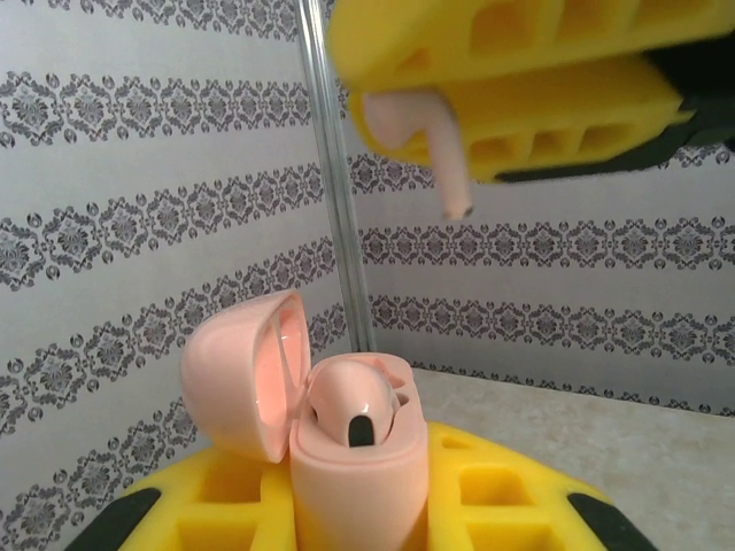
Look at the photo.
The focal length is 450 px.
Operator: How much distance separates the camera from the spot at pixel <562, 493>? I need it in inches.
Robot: ~2.4 in.
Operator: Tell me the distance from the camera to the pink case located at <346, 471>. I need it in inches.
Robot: ~2.2 in.
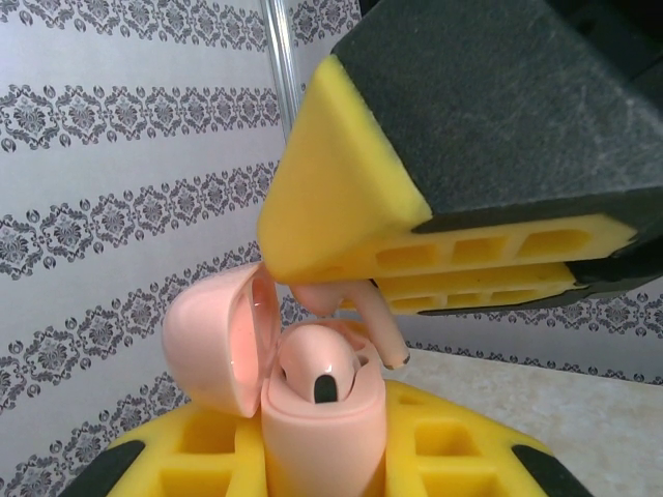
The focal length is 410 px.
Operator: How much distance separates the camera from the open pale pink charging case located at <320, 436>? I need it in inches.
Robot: ~2.3 in.
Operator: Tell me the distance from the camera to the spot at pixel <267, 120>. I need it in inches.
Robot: ~30.5 in.
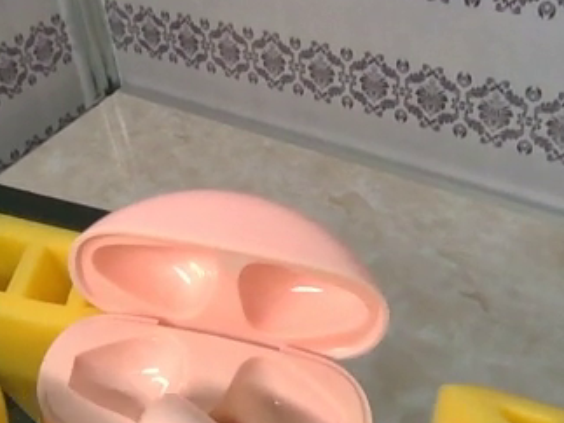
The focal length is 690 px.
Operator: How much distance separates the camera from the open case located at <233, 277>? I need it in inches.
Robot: ~4.0 in.
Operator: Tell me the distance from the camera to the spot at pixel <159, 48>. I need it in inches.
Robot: ~32.7 in.
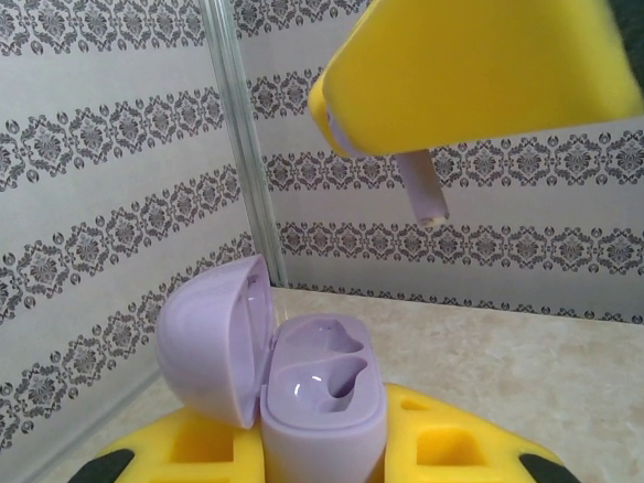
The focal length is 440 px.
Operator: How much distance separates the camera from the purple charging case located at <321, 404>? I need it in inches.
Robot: ~2.8 in.
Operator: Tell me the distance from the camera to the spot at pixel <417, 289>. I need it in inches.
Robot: ~30.3 in.
